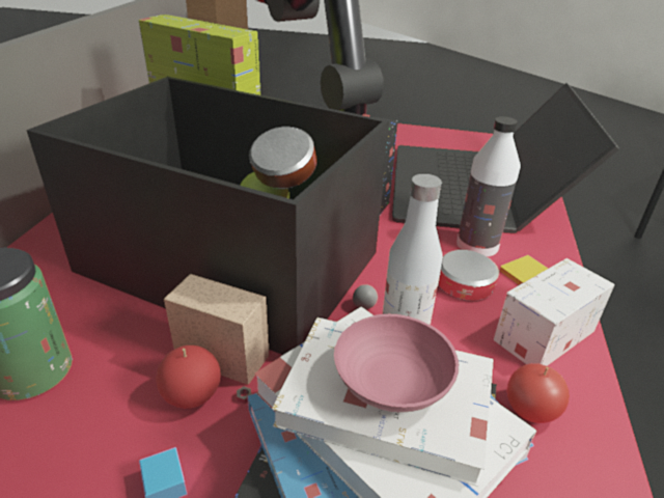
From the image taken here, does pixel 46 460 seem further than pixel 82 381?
No

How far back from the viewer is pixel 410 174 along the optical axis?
3.400 ft

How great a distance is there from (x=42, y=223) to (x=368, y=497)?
2.372 ft

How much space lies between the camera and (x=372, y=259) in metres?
0.815

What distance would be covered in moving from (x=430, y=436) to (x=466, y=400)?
0.173 ft

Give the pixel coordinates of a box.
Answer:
(220, 325)

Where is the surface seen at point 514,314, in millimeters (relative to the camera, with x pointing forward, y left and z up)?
(633, -222, -80)

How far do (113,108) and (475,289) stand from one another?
1.888 feet

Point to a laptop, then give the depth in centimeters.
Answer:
[543,156], 94.6 centimeters

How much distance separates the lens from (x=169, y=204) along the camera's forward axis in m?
0.594

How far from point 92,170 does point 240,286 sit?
0.743 ft

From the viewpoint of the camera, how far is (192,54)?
2.653ft

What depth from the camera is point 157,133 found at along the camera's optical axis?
83.9cm

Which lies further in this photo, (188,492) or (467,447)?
(188,492)

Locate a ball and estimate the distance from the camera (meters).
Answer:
[364,297], 0.696 meters

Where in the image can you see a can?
(282, 158)

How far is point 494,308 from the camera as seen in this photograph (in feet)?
2.390

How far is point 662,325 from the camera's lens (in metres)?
1.696

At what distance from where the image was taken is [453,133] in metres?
1.254

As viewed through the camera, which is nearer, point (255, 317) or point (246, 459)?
point (246, 459)

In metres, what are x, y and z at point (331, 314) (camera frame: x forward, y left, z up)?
(0.707, 0.001, -0.090)
